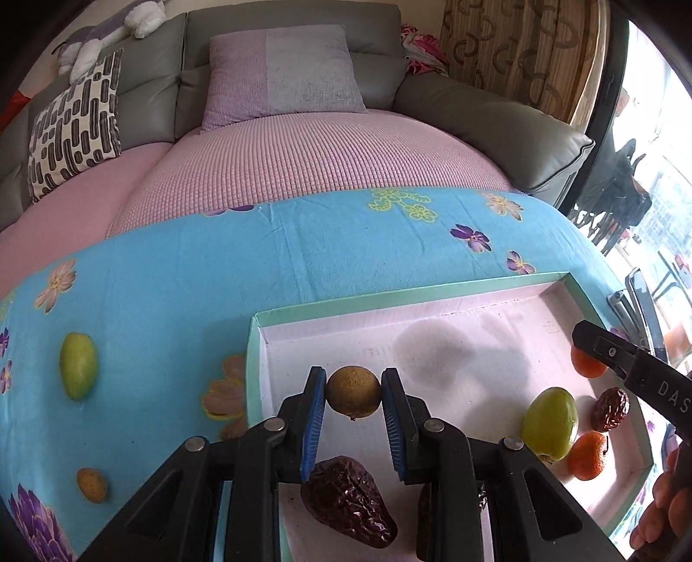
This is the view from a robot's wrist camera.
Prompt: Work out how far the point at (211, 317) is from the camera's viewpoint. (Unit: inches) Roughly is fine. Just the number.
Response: 7

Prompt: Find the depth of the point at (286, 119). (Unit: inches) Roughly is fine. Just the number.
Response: 17

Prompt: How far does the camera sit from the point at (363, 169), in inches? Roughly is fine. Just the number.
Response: 13

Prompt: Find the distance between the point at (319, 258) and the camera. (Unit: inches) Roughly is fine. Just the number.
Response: 8

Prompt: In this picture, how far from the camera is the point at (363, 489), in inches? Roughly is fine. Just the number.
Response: 4

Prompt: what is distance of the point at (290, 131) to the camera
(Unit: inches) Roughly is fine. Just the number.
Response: 16

